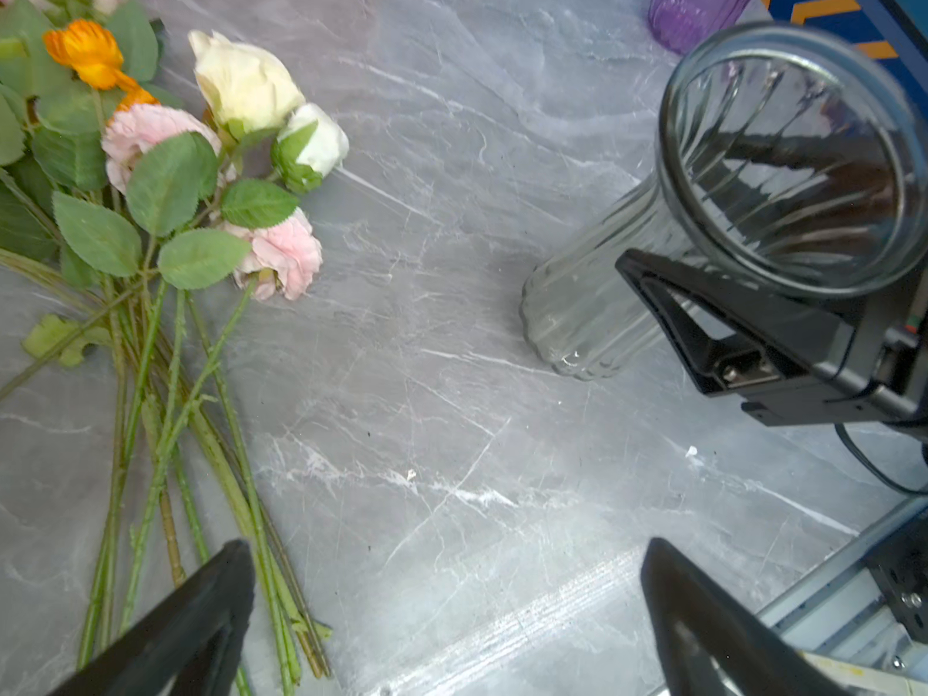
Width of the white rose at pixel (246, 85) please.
0.059 m.
